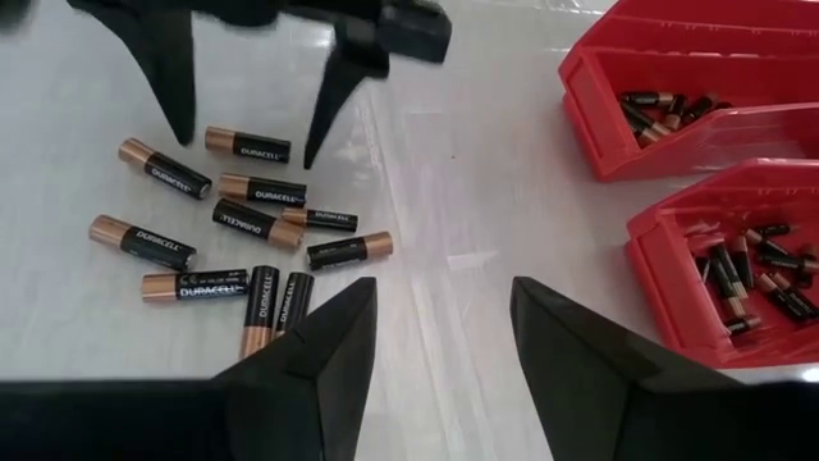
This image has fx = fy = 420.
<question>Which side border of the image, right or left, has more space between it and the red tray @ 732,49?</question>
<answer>left</answer>
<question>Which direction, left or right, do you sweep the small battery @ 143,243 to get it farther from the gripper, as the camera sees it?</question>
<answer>left</answer>
